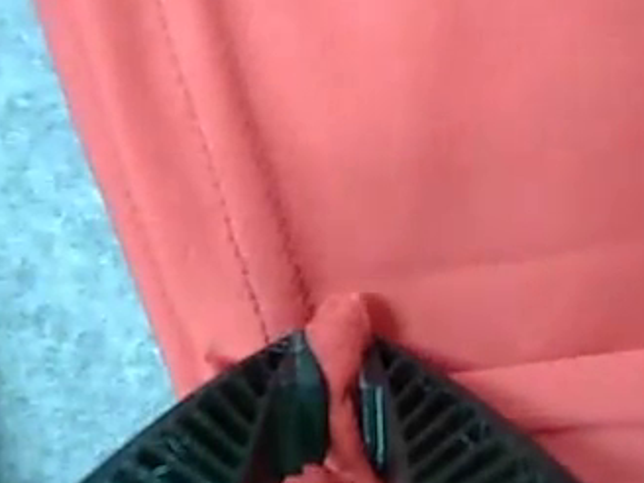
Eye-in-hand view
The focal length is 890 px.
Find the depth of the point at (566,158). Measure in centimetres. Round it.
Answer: Around 11 cm.
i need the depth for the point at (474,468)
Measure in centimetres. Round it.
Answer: It's about 10 cm away.
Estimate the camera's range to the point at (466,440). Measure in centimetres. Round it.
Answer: Estimated at 10 cm.
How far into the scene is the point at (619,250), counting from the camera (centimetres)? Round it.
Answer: Maybe 12 cm.
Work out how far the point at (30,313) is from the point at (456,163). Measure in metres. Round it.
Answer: They're about 0.07 m apart.
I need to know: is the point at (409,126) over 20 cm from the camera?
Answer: nope
